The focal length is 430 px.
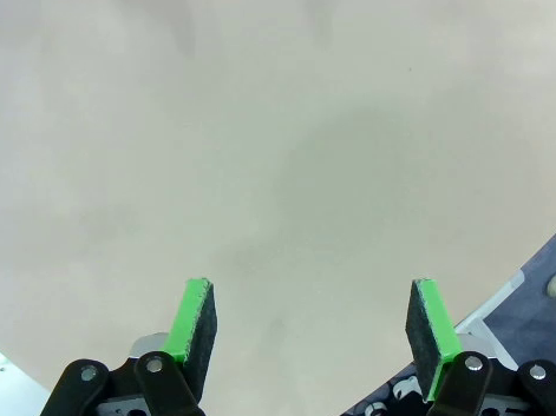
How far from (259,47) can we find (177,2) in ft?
0.186

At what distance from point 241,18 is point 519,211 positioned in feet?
0.795

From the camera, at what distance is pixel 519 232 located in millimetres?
293

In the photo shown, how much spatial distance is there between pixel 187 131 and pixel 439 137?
163 mm

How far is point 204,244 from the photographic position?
279 mm

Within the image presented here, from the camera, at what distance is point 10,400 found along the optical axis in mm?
406

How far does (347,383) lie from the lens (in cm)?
32.9

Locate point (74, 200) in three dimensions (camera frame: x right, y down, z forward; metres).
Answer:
(-0.136, -0.004, 0.262)

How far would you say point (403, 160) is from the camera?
0.268 meters

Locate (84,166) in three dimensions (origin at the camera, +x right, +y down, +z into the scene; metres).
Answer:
(-0.126, -0.026, 0.255)

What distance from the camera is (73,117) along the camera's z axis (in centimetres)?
24.5

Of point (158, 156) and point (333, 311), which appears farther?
point (333, 311)

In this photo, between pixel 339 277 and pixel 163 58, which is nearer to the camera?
pixel 163 58

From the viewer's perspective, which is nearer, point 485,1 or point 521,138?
point 485,1

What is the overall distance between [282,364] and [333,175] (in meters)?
0.155

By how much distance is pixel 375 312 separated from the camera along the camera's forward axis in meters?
0.307

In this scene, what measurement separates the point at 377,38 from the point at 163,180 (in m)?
0.159

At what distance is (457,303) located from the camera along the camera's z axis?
12.19 inches

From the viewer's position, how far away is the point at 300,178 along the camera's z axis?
0.879 feet

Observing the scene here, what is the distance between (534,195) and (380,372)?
19.0 centimetres

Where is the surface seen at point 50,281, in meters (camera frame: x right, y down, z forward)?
(-0.169, 0.054, 0.281)
